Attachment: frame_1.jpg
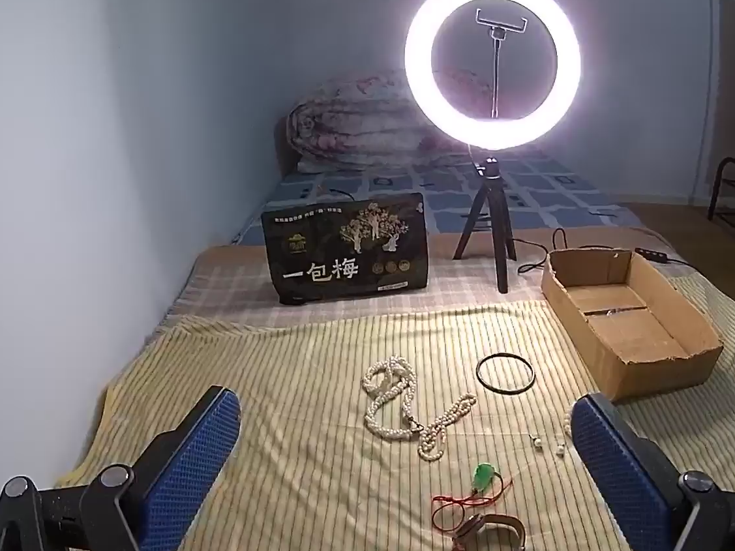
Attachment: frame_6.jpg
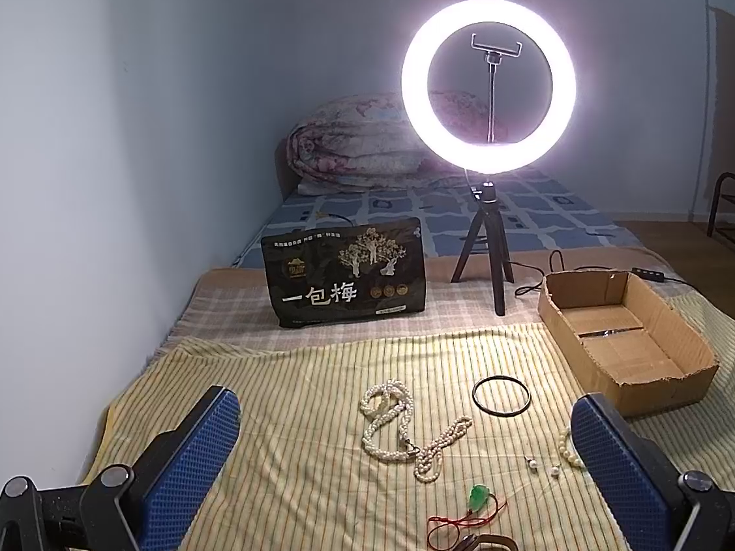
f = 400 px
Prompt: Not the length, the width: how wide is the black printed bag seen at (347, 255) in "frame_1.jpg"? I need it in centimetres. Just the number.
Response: 14.6

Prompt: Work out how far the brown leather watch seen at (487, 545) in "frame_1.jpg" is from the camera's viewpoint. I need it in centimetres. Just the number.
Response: 27.2

